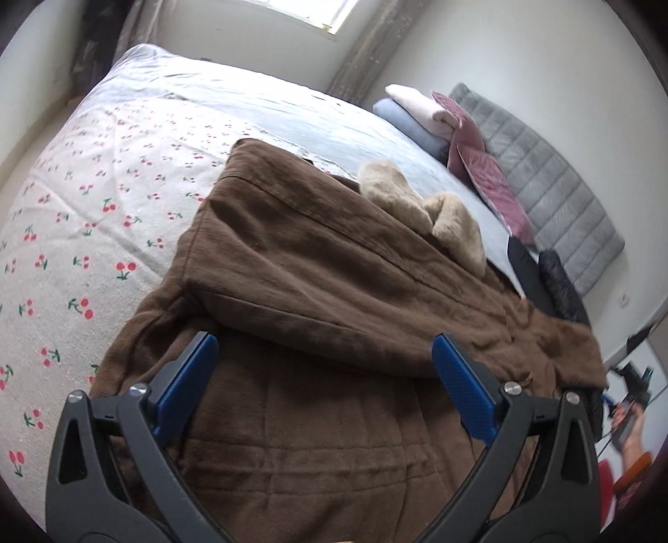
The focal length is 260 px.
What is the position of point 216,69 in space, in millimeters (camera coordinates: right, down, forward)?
(-383, -692, 636)

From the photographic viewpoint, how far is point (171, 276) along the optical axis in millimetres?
122

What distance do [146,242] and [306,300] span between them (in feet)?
0.399

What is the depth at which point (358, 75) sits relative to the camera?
196.9cm

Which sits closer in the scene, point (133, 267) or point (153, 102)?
point (133, 267)

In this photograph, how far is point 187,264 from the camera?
0.415ft

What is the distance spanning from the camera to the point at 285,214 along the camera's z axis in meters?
0.205

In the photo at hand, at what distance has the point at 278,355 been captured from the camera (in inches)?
5.15

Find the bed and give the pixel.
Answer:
(104,176)

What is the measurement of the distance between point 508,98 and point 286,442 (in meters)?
2.316

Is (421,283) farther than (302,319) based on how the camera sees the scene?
Yes

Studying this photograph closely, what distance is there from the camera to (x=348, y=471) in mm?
100

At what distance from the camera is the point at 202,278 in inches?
4.92

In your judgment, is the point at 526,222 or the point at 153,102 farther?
the point at 526,222

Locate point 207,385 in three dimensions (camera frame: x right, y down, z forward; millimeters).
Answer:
(-54, 54, 99)

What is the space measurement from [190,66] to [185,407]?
94.3 cm

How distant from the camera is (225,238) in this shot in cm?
15.4

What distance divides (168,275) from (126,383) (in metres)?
0.064
